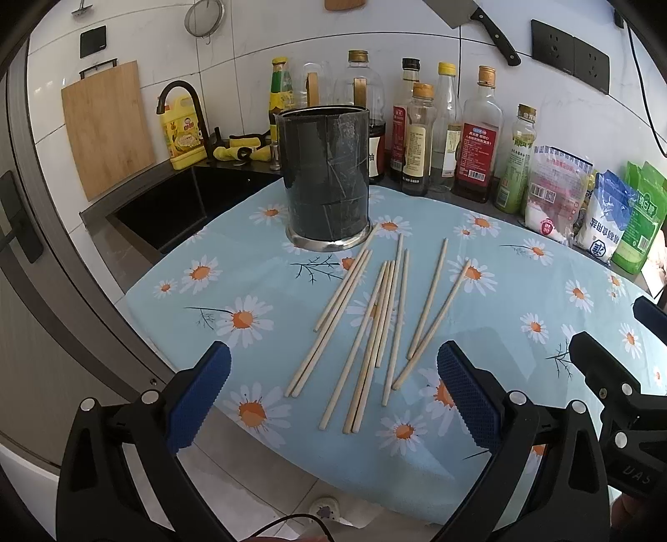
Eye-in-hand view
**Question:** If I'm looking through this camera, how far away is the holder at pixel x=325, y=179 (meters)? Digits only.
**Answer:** 0.262

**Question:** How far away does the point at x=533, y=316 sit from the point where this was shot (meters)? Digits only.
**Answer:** 0.224

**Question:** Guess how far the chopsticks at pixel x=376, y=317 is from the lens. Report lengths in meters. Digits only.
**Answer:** 0.239

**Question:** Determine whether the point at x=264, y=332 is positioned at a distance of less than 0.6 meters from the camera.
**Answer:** Yes.

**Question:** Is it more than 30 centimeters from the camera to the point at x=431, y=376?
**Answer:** No.

